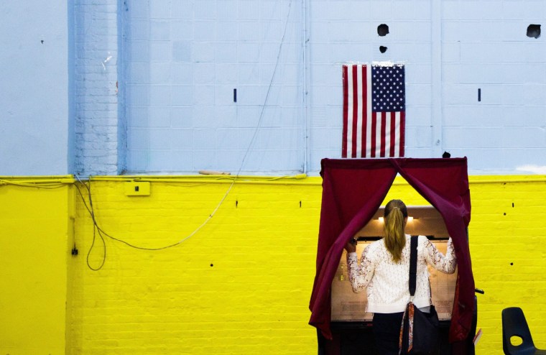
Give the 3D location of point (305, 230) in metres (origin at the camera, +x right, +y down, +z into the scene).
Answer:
(0.38, 0.61, 6.98)

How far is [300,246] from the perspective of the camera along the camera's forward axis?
696cm

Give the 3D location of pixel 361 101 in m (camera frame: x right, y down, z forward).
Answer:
(1.04, -0.90, 7.18)

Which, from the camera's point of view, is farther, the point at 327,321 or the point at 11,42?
the point at 11,42

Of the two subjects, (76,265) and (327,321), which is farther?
(76,265)

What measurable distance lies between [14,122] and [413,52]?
4677 mm

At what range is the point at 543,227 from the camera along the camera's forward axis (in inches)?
278

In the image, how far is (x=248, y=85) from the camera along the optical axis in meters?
7.21

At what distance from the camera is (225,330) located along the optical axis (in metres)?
6.95

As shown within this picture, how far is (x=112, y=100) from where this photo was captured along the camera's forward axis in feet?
23.0

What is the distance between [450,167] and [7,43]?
198 inches

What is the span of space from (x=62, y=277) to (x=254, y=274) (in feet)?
7.01

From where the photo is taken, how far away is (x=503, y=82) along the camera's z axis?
729cm

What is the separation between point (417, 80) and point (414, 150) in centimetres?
84

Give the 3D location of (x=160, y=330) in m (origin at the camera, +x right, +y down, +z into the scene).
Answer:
(-1.28, 1.75, 6.93)

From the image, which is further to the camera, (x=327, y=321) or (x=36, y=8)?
(x=36, y=8)

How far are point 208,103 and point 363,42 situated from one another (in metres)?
1.98

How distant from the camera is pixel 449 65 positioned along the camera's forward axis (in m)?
7.27

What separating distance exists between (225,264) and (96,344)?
1.72m

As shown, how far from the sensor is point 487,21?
24.0 feet

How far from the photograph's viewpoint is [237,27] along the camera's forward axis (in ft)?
23.7
